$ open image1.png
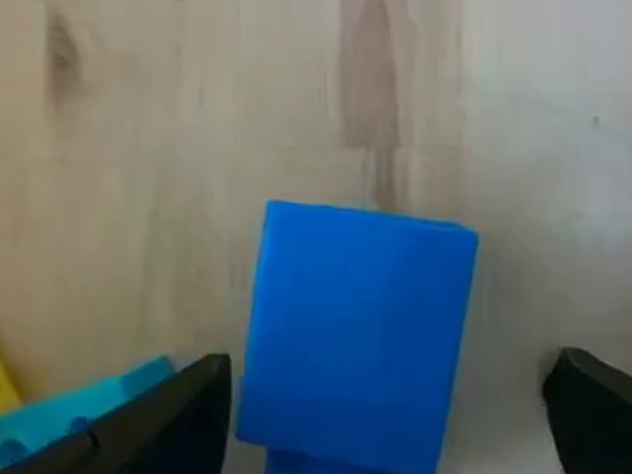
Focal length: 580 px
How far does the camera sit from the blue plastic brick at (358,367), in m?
Around 0.085 m

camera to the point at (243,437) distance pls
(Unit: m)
Around 0.090 m

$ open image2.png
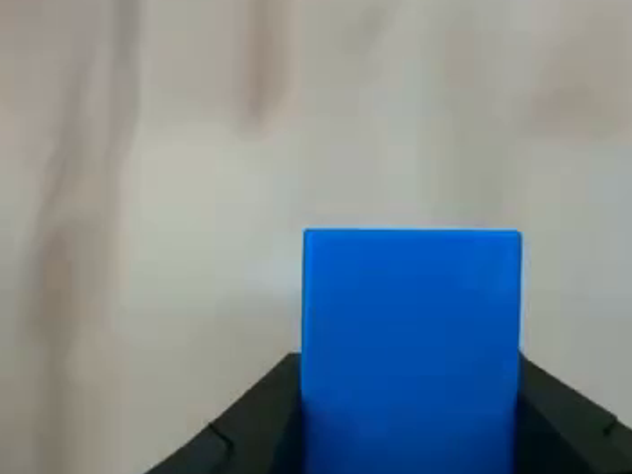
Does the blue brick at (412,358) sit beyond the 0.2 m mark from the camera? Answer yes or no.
No

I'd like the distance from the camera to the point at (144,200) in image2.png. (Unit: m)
Around 0.169 m

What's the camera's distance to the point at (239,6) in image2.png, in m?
Around 0.186 m

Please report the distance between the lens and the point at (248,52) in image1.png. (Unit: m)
Around 0.121 m

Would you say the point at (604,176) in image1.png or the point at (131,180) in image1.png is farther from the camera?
The point at (131,180) in image1.png

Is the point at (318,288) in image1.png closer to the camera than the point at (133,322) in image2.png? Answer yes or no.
Yes

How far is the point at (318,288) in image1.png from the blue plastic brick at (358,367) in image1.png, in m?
Around 0.013 m

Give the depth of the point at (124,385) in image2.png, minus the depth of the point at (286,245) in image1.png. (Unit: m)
0.071 m

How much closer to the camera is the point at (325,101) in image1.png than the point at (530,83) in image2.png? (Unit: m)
0.083 m

